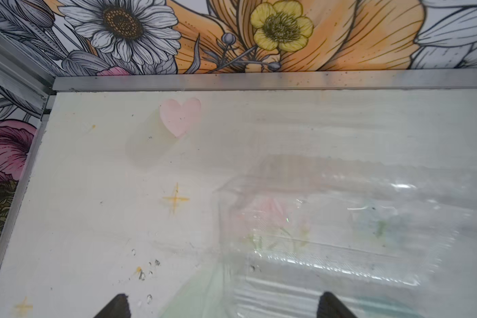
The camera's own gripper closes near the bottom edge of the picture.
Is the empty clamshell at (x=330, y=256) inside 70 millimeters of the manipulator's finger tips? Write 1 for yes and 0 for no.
0
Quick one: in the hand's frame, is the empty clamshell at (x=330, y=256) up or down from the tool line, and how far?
down 62 millimeters
